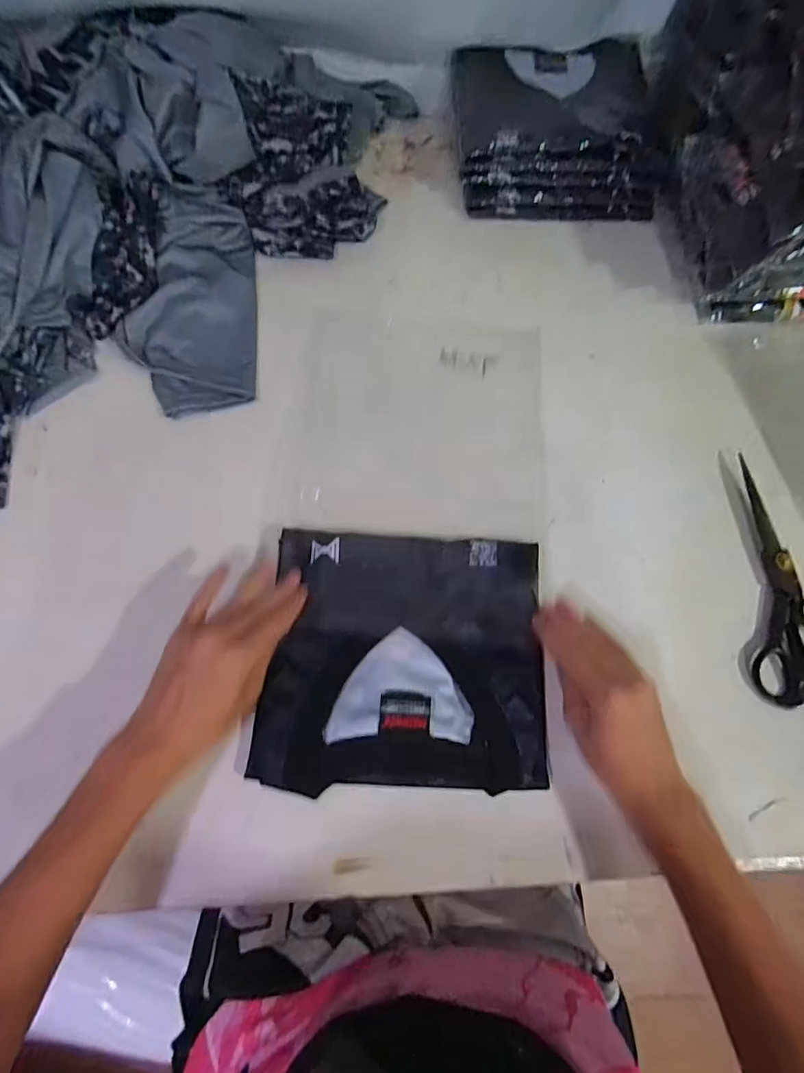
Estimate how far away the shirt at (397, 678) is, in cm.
42.1
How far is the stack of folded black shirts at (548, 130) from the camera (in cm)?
65.0
